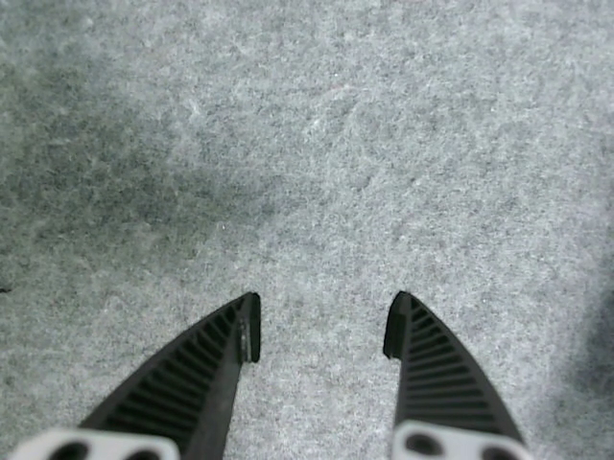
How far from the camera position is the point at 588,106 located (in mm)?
190

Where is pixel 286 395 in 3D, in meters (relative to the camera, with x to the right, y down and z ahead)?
(-0.006, 0.075, 0.193)

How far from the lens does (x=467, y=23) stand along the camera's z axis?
18.9 centimetres

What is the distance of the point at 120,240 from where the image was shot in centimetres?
19.3

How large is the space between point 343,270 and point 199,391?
0.362ft

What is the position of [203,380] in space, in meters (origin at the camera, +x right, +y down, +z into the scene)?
(-0.021, 0.033, 0.093)

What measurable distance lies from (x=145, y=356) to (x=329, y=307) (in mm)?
85

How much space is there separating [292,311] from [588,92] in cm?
16.1

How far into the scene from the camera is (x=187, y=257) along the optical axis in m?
0.193

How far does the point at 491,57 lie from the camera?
0.622 feet

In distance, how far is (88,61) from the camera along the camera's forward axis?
0.632ft

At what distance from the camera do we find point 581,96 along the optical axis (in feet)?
0.622

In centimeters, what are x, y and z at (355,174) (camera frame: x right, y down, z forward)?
(2.4, -2.2, 19.1)

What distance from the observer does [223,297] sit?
0.634 ft

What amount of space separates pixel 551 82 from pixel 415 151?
0.065m

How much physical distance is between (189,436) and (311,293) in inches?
4.54

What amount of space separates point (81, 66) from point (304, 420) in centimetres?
18.5

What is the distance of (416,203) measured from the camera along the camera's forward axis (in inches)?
7.53
